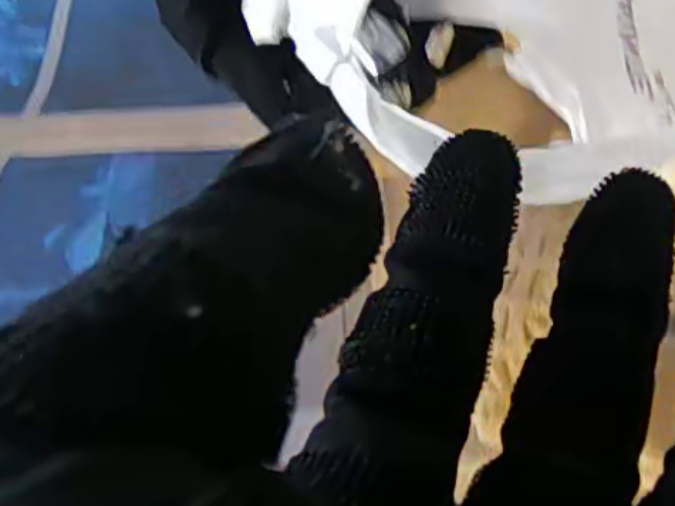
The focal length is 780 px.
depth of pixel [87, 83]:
79 centimeters.
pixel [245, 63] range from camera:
25 centimeters.
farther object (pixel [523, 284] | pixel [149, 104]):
Pixel [149, 104].
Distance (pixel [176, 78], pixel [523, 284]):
40 centimeters.
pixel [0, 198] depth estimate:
67 centimeters.
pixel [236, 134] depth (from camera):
72 centimeters.
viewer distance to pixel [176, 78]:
79 centimeters.
